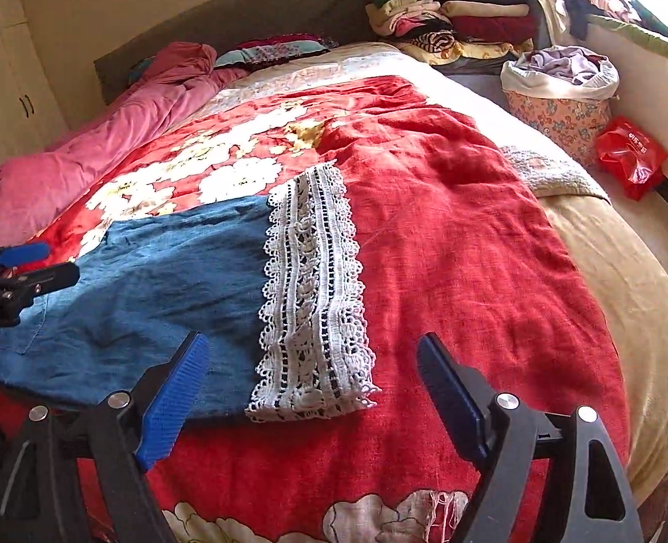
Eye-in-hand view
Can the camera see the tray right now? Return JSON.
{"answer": false}
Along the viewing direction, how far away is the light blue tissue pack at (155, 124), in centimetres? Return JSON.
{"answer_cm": null}
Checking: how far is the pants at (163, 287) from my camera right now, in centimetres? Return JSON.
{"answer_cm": 22.7}
